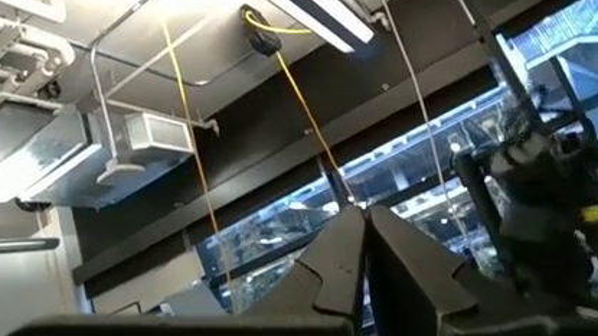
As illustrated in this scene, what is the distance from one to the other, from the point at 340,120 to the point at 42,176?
2238mm

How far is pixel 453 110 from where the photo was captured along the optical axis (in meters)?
3.00

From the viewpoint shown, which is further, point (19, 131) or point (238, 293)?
point (238, 293)

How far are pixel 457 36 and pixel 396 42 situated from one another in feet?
1.25

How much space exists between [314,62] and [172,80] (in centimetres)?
99.0

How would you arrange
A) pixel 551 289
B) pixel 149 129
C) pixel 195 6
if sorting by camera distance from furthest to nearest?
pixel 149 129
pixel 195 6
pixel 551 289

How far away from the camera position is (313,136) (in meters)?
3.22

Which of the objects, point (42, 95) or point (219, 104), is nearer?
point (42, 95)

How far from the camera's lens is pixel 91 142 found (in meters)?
3.18

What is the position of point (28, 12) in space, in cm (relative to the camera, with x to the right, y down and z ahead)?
(-127.2, -73.3, 218.8)

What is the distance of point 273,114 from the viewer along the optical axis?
11.189 ft

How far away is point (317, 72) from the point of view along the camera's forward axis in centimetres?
324.8

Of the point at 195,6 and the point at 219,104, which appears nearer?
the point at 195,6

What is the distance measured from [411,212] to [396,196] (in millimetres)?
143

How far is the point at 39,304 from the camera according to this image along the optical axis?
12.873ft

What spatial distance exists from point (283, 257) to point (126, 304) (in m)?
1.51

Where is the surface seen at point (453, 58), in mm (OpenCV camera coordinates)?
(947, -673, 2812)

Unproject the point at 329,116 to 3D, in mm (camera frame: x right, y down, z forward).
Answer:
(209, -358, 3191)

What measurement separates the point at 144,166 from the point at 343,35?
1980mm

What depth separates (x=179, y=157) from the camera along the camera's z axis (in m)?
3.57

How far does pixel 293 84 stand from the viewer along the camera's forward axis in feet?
10.93

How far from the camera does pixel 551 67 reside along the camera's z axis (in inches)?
106.80

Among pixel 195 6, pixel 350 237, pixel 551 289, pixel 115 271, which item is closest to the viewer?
pixel 350 237
